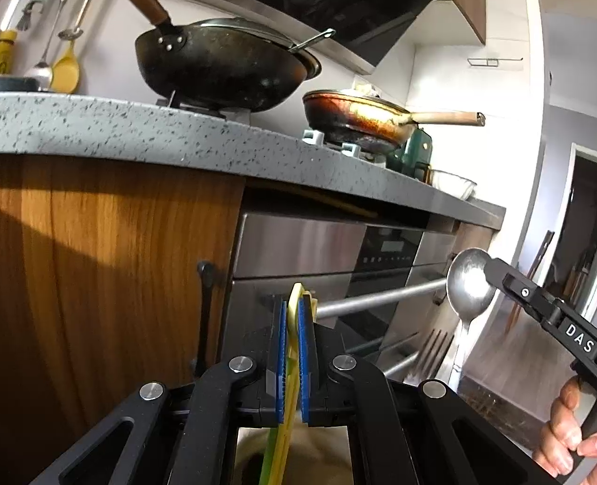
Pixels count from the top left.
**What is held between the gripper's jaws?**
A flat yellow-green utensil

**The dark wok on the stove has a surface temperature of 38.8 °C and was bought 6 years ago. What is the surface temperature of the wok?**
The wok's surface temperature is 38.8 °C.

**What depth does the camera see the spot at x=399, y=184 at?**
38.4 cm

**Please tell me the depth of the shiny metal spoon seen at x=470, y=285 as seen from the camera.**
17.7 cm

**What is the depth value of the spot at x=256, y=252?**
31.5 cm

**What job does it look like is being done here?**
Handling kitchen utensils at a holder

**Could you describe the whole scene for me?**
This is a kitchen seen from low down, with a dark wok and a stained, wooden-handled pan on a stove set into a speckled grey counter. Below the counter are a wooden cabinet and a stainless steel appliance with a control panel. In front, a black gripper has a flat yellow-green item in its jaws, and at the right a hand holds another black tool near a metal spoon and fork.

**What's the depth to the flat yellow-green plastic utensil seen at x=279, y=466?**
8.7 cm

